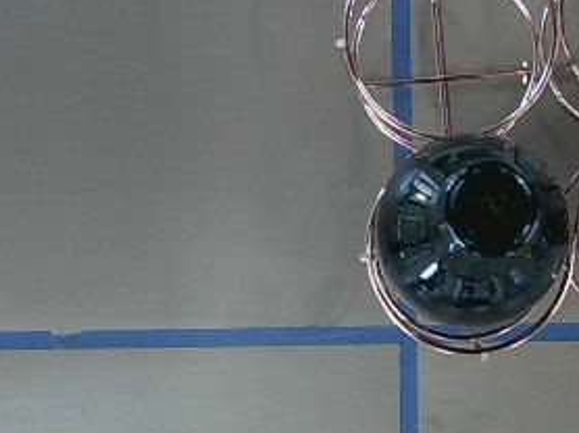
Judging from the image, how far is the surface at (x=325, y=107) from the surface at (x=234, y=354)? Reply in plain English. -> distance from the surface at (x=325, y=107) to the surface at (x=234, y=354) is roughly 14.0 cm
If you stretched a string from the surface at (x=7, y=279) straight to the surface at (x=250, y=186), how long would it be? Reply in plain English. -> The real-world distance between the surface at (x=7, y=279) and the surface at (x=250, y=186) is approximately 14.0 cm.
Report the depth value at the surface at (x=325, y=107). Reply in plain English. -> The distance between the camera and the surface at (x=325, y=107) comes out to 51.6 cm.
farther from camera: the surface at (x=398, y=248) or the surface at (x=234, y=354)? Reply in plain English. -> Comparing the surface at (x=398, y=248) with the surface at (x=234, y=354), the object at greater depth is the surface at (x=234, y=354).
Estimate how far from the lens the surface at (x=55, y=3) is. Reply in plain English. -> The distance between the camera and the surface at (x=55, y=3) comes out to 53.7 cm.
The surface at (x=7, y=279) — depth? Reply in plain English. -> The depth of the surface at (x=7, y=279) is 54.0 cm.
How much distance separates the camera from the surface at (x=532, y=215)? Reply in plain English. -> In camera coordinates, the surface at (x=532, y=215) has a depth of 25.1 cm.
Distance of the surface at (x=250, y=186) from the lens? Reply in plain English. -> The surface at (x=250, y=186) appears at a camera distance of 52.1 cm.
